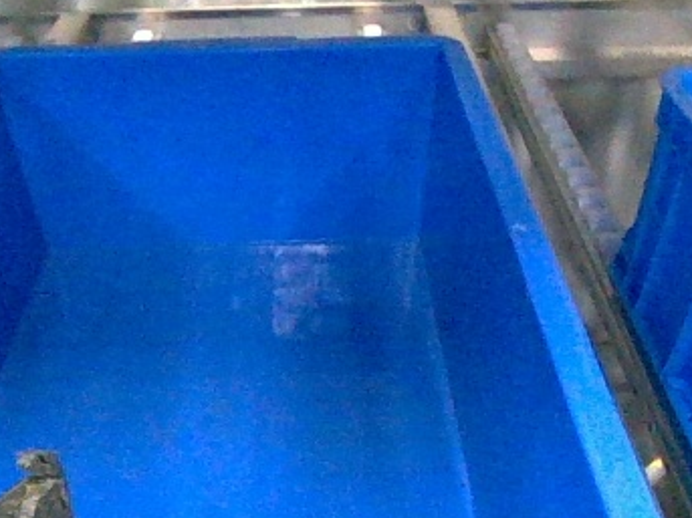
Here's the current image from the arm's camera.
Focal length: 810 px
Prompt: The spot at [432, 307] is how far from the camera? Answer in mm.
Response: Depth: 625 mm.

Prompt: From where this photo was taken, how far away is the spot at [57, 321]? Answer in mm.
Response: Its depth is about 615 mm.

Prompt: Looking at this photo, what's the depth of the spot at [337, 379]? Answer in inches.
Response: About 22.3 in.

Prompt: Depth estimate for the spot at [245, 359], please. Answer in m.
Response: 0.583 m, roughly.

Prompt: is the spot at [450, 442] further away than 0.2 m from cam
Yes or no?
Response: yes

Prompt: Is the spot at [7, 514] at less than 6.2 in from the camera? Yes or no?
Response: yes

